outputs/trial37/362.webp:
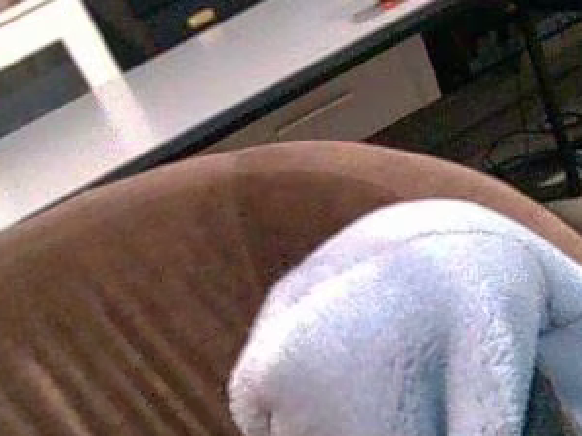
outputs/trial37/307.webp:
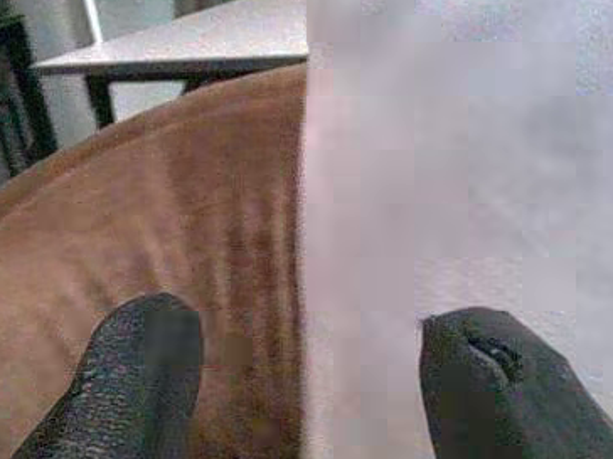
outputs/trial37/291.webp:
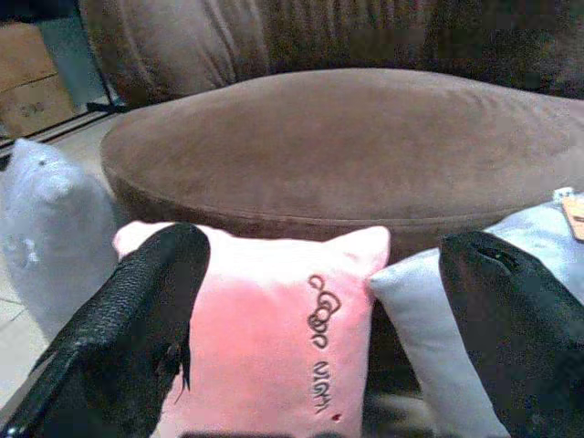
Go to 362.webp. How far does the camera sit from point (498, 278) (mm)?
approx. 70 mm
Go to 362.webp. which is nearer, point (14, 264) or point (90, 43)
point (14, 264)
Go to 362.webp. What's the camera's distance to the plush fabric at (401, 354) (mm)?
approx. 64 mm
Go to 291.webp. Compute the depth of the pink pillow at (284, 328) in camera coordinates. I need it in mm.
approx. 322 mm
